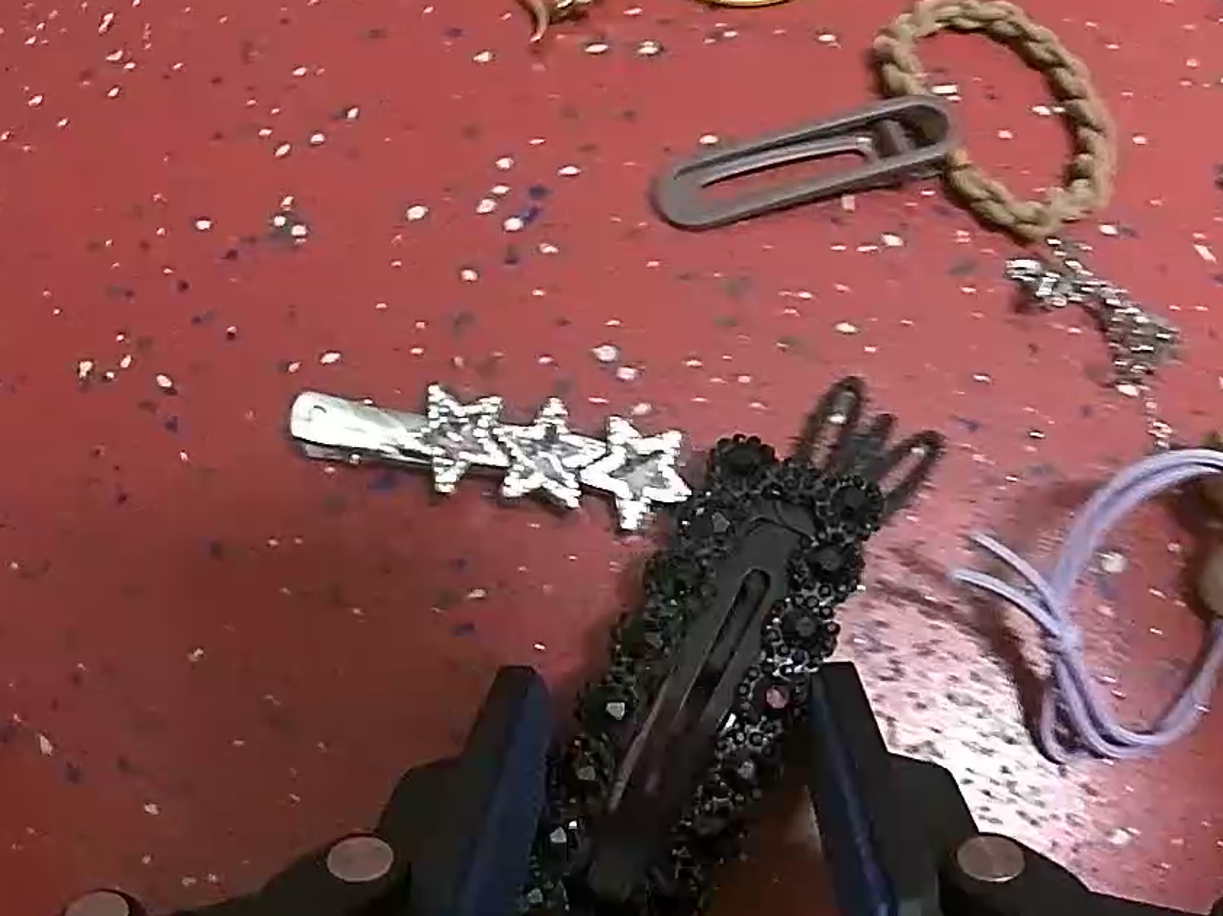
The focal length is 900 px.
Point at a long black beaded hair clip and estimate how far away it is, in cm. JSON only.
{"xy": [671, 754], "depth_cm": 11.4}
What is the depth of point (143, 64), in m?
0.17
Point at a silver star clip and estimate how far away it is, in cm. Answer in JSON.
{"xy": [639, 479], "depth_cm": 13.9}
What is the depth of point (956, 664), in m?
0.14
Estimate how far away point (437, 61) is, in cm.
16.8
